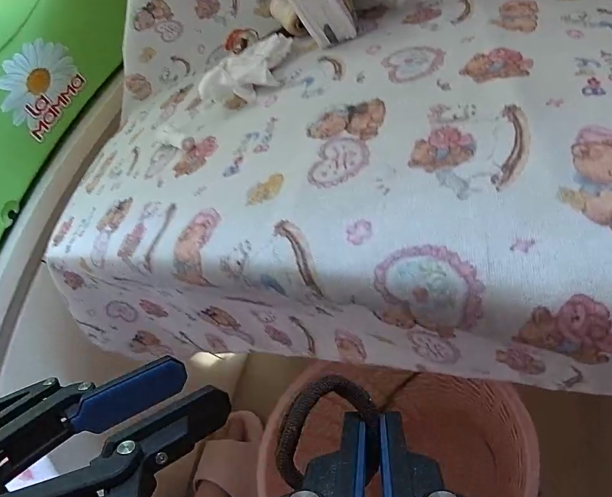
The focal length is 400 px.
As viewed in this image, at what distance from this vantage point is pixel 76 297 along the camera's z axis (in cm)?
33.5

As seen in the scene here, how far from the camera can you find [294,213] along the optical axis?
0.494ft

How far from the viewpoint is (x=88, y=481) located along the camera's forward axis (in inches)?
3.73

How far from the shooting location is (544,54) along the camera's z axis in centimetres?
14.1

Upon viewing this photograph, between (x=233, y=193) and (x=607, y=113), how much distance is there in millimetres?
159

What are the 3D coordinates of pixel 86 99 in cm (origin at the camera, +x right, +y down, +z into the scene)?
(-29.3, -20.6, 44.0)

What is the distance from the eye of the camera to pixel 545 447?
365mm

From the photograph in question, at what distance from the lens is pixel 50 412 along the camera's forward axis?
0.443 feet

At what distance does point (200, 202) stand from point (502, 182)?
0.451ft

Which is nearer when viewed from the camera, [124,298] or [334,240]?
[334,240]

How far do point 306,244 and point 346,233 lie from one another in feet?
0.048

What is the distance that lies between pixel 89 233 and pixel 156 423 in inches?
7.11

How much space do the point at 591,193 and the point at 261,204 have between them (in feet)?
0.405

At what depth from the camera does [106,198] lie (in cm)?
27.2

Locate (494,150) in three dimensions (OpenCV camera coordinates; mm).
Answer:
(63, -36, 123)

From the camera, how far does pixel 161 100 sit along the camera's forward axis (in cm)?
33.7

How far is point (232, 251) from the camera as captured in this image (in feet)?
0.514

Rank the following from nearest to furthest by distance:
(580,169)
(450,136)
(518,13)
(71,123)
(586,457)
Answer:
1. (580,169)
2. (450,136)
3. (518,13)
4. (586,457)
5. (71,123)

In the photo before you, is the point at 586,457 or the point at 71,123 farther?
the point at 71,123

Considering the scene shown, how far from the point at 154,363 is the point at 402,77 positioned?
0.176m

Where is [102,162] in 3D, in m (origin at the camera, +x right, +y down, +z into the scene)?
(-0.193, -0.088, 0.334)

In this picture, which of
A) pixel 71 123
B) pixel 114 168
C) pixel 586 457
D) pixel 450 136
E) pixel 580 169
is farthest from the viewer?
pixel 71 123

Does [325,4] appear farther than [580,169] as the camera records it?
Yes
